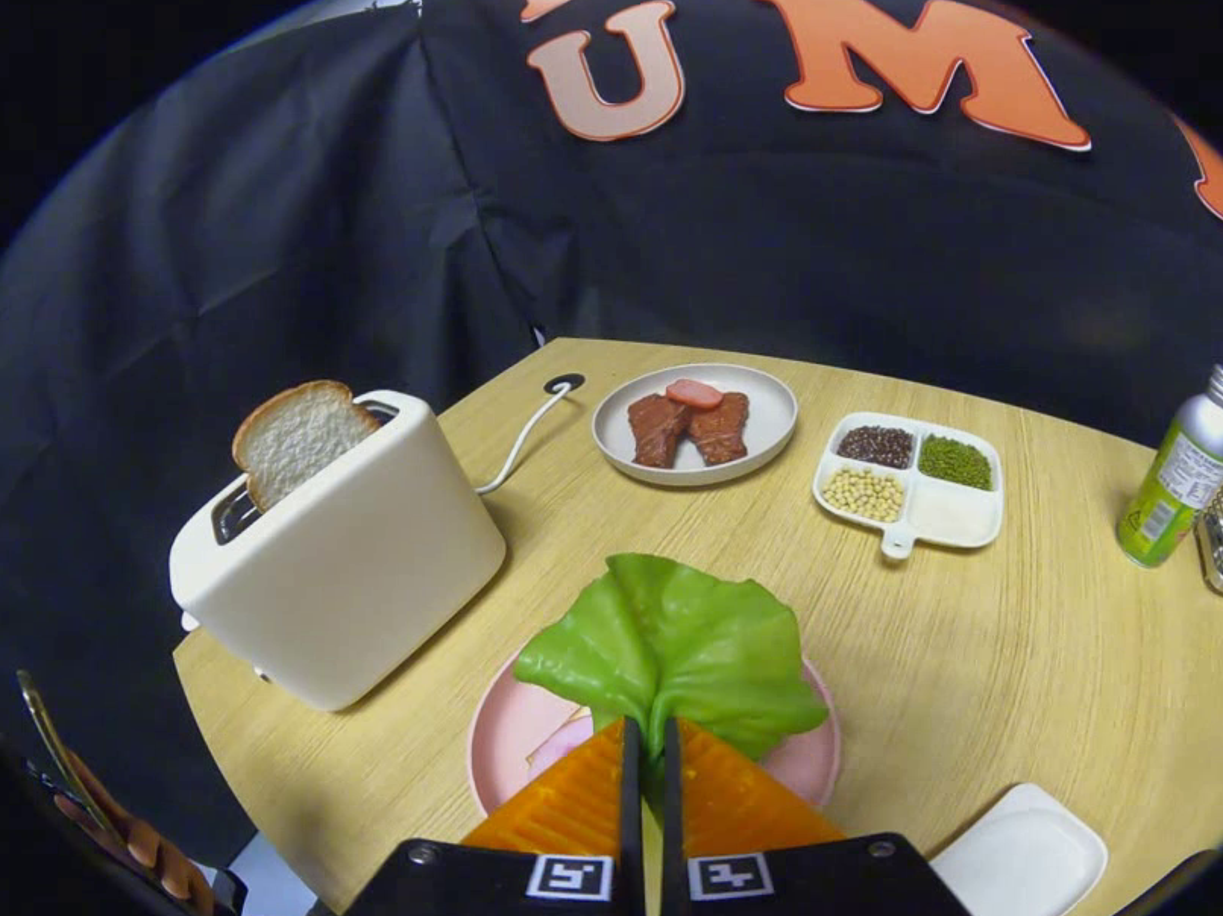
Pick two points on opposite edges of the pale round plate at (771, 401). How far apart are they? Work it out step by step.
Physical span ≈ 21.3 cm
Edge pixels: (596, 439), (797, 410)
Span in the image = √((797 − 596)² + (439 − 410)²) = 203 px
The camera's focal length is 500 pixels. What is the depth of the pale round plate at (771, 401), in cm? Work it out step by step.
Depth = focal length × physical span ÷ span in the image = 500 × 21.3 ÷ 203 = 52.5 cm
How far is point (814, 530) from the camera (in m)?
0.38
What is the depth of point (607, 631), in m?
0.16
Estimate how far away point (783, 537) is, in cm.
38.0
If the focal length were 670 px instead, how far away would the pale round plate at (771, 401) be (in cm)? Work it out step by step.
Depth = focal length × physical span ÷ span in the image = 670 × 21.3 ÷ 203 = 70.3 cm
